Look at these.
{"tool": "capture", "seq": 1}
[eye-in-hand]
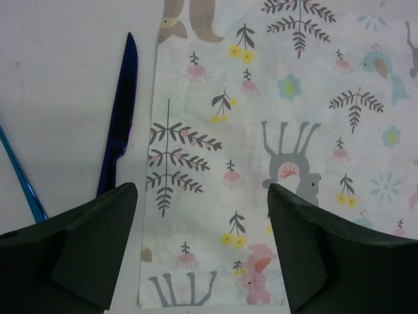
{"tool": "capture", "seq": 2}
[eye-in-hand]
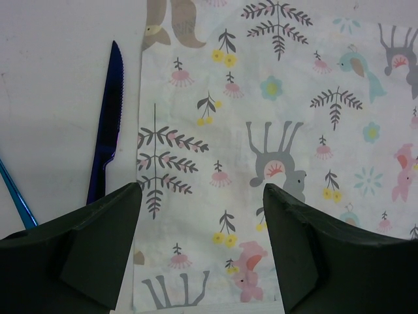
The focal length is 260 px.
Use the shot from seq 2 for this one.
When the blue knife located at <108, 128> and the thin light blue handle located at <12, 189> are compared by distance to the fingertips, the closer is the blue knife.
